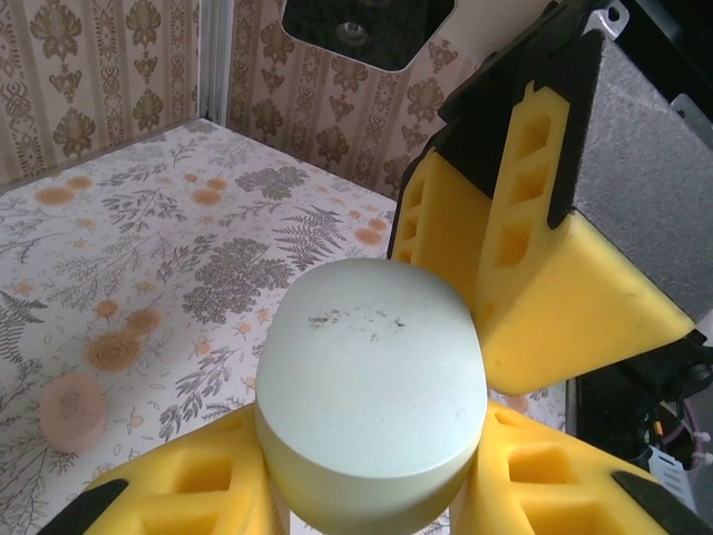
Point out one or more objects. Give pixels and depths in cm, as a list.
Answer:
- case (373,379): 6.8 cm

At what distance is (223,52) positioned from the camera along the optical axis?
0.79m

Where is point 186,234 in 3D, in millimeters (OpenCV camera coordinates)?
(-219, -42, 545)

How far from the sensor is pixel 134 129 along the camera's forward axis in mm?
718

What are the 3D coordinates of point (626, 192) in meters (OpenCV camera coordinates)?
(0.047, -0.014, 0.077)

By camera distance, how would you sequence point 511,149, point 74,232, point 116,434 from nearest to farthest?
point 511,149 < point 116,434 < point 74,232

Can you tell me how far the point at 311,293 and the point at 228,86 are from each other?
0.86m

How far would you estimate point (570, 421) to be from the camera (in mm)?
472

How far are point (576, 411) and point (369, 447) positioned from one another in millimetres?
503

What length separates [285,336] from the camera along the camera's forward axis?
0.08 meters

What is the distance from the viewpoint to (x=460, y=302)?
0.09 metres

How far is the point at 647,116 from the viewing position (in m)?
0.08

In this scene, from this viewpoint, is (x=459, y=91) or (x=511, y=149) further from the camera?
(x=459, y=91)

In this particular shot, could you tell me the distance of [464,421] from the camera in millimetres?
65

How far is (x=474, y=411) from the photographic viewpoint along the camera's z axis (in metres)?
0.07

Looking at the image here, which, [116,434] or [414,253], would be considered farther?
[116,434]

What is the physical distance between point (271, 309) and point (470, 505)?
43.8 cm

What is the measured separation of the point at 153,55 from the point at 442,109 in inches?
27.98
